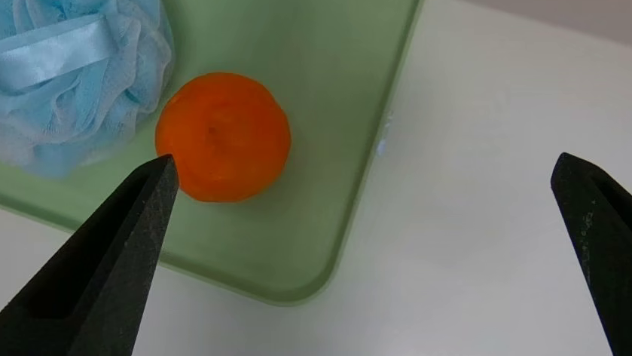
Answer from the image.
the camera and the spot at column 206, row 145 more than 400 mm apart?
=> Nope.
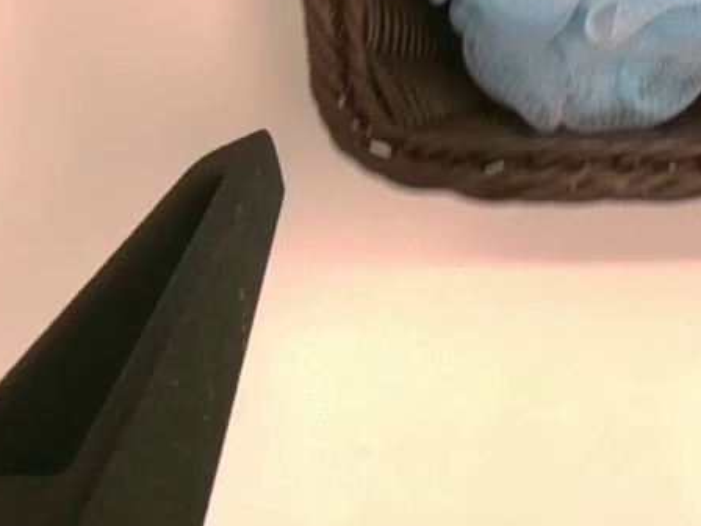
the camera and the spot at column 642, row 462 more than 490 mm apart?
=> Nope.
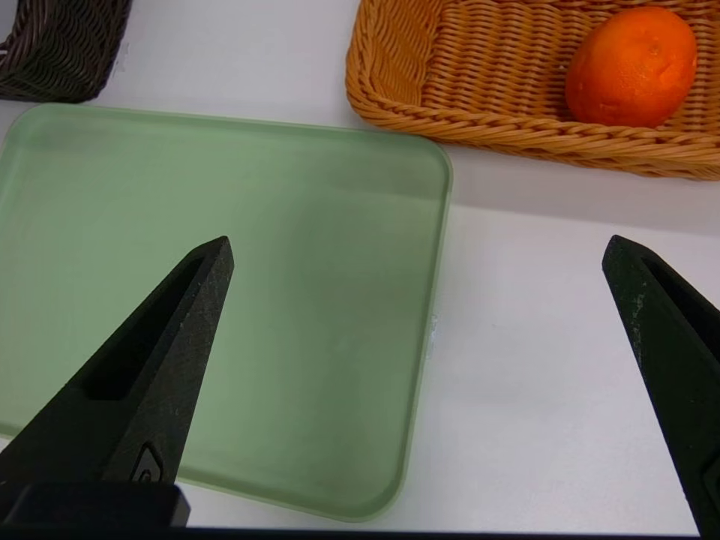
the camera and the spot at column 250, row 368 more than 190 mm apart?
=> Yep.
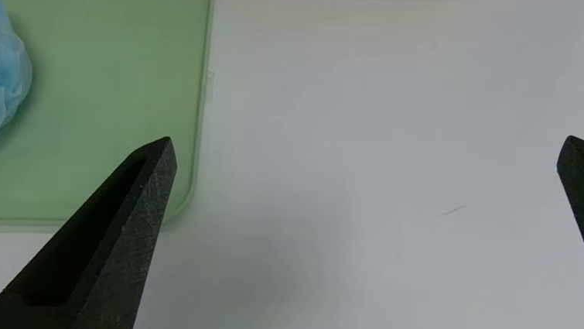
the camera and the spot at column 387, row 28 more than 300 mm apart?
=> Yep.
